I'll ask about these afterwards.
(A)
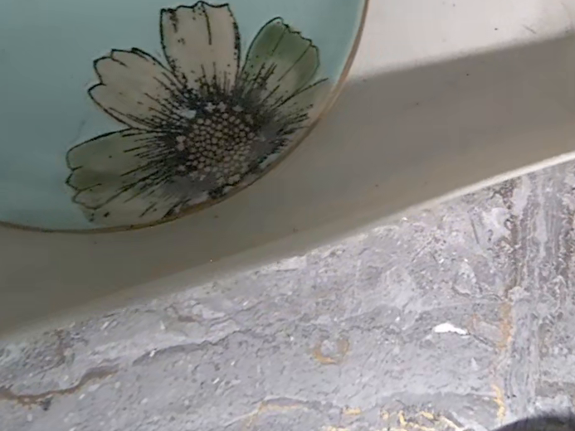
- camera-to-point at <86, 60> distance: 224 millimetres
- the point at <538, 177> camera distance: 230 millimetres
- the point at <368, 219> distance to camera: 201 millimetres
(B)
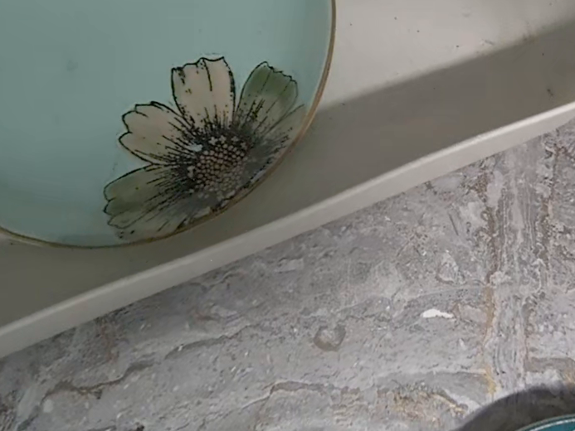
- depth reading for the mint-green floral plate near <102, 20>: 290 millimetres
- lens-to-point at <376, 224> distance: 262 millimetres
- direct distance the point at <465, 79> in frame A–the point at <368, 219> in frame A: 79 millimetres
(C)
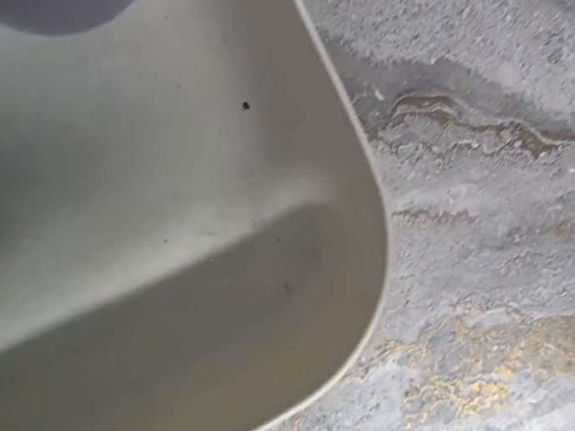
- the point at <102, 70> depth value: 241 millimetres
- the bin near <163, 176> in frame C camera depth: 239 millimetres
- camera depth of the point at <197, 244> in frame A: 215 millimetres
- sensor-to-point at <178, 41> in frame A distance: 226 millimetres
